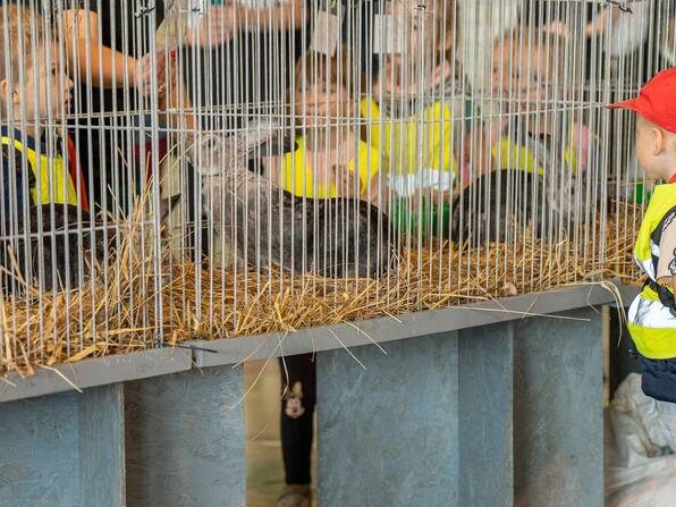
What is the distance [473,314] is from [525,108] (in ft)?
2.70

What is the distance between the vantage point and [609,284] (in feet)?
23.5

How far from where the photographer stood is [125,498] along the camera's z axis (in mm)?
5710

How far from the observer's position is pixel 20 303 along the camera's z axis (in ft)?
18.1

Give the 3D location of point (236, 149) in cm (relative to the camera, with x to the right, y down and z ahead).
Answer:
(-21, -22, 609)

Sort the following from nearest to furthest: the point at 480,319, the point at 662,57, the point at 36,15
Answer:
the point at 36,15, the point at 480,319, the point at 662,57

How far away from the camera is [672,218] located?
5.95 m

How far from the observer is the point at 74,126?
18.3ft

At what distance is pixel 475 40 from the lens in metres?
6.99

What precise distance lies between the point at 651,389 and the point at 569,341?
117cm

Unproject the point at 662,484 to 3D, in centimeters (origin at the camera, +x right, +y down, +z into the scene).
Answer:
(91, 65, 821)

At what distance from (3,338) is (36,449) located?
2.49ft

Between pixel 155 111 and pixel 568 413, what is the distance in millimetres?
2283

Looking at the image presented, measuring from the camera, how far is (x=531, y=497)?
24.9 feet

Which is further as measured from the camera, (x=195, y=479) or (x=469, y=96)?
(x=469, y=96)

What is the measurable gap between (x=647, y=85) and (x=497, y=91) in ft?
4.08

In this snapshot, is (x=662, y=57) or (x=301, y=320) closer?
(x=301, y=320)

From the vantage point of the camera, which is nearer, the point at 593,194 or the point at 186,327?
the point at 186,327

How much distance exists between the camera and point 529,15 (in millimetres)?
7081

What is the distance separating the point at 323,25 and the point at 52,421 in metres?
1.03

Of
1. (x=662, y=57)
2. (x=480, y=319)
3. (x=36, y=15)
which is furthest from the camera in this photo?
(x=662, y=57)

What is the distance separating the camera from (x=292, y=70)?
6.23 meters

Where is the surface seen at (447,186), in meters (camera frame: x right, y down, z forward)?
(0.26, -0.16, 6.94)
